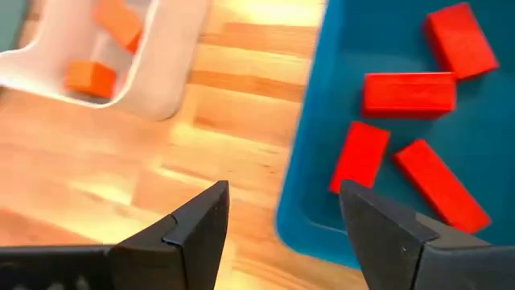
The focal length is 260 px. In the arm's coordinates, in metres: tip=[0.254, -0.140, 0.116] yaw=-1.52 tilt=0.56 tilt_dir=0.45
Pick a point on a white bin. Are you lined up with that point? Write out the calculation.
White bin: pixel (70, 39)
Spot straight below the gripper: (308, 188)
Error right in the picture ≈ -0.240 m
Error up in the picture ≈ 0.153 m
Picture right, in the arm's axes = (cos(yaw), sin(yaw)) = (cos(-1.52), sin(-1.52)) = (0.051, -0.999)
Picture up, in the arm's axes = (-sin(yaw), cos(yaw)) = (0.999, 0.051)
Move = error right × picture right + error up × picture up = -0.240 × (0.051, -0.999) + 0.153 × (0.999, 0.051) = (0.141, 0.248) m
Goal = tip + move = (0.254, -0.140) + (0.141, 0.248) = (0.395, 0.108) m
Distance to move = √(0.141² + 0.248²) = 0.285 m
Lined up (within 0.02 m)? 0.285 ≥ 0.02, so no
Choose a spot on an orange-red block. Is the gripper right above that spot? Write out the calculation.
Orange-red block: pixel (460, 45)
Spot straight below the gripper: (308, 188)
Error right in the picture ≈ 0.125 m
Error up in the picture ≈ 0.114 m
Picture right, in the arm's axes = (cos(yaw), sin(yaw)) = (cos(-1.52), sin(-1.52)) = (0.051, -0.999)
Picture up, in the arm's axes = (-sin(yaw), cos(yaw)) = (0.999, 0.051)
Move = error right × picture right + error up × picture up = 0.125 × (0.051, -0.999) + 0.114 × (0.999, 0.051) = (0.120, -0.119) m
Goal = tip + move = (0.254, -0.140) + (0.120, -0.119) = (0.374, -0.259) m
Distance to move = √(0.120² + (-0.119)²) = 0.169 m
Lined up (within 0.02 m)? 0.169 ≥ 0.02, so no
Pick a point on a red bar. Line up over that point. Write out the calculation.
Red bar: pixel (449, 197)
Spot straight below the gripper: (308, 188)
Error right in the picture ≈ 0.105 m
Error up in the picture ≈ -0.006 m
Picture right, in the arm's axes = (cos(yaw), sin(yaw)) = (cos(-1.52), sin(-1.52)) = (0.051, -0.999)
Picture up, in the arm's axes = (-sin(yaw), cos(yaw)) = (0.999, 0.051)
Move = error right × picture right + error up × picture up = 0.105 × (0.051, -0.999) + (-0.006) × (0.999, 0.051) = (-0.001, -0.105) m
Goal = tip + move = (0.254, -0.140) + (-0.001, -0.105) = (0.253, -0.245) m
Distance to move = √((-0.001)² + (-0.105)²) = 0.105 m
Already lined up (within 0.02 m)? 0.105 ≥ 0.02, so no
